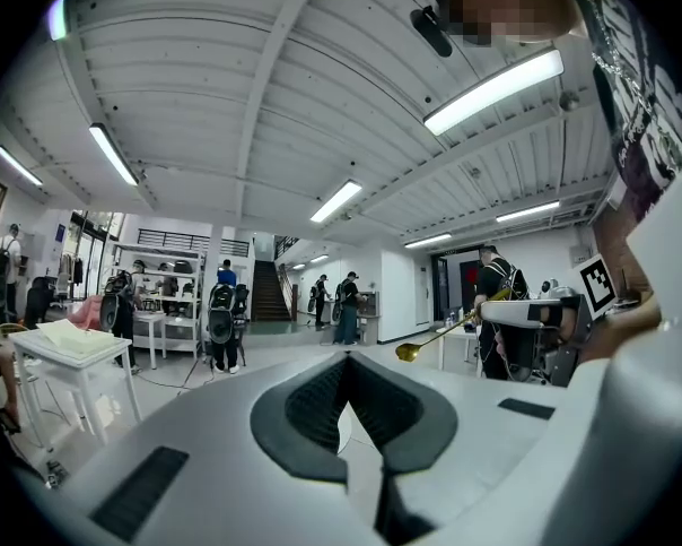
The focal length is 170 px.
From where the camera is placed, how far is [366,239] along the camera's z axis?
473.9cm

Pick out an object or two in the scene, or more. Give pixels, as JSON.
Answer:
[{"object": "spoon", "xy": [439, 337]}]

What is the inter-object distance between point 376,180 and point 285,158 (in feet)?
4.439

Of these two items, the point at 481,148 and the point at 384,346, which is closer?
the point at 481,148

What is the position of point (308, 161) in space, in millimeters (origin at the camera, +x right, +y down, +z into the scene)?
(-434, -1484, 2005)

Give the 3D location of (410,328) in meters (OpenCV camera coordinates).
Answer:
(2.037, 1.641, 4.681)

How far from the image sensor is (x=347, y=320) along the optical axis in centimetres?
410.9

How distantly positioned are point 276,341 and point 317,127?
157.73 inches

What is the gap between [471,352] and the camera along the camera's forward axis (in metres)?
2.802

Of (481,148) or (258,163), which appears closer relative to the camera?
(481,148)

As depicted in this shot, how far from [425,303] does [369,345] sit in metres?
2.544

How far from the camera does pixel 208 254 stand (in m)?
3.041

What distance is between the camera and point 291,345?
3.814 meters

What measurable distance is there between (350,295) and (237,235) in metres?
6.665

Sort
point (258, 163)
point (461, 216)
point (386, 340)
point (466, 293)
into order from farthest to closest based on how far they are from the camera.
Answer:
1. point (466, 293)
2. point (386, 340)
3. point (461, 216)
4. point (258, 163)

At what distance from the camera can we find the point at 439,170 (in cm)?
176.3

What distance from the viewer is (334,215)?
3.568 meters

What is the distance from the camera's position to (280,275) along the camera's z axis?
248.40 inches
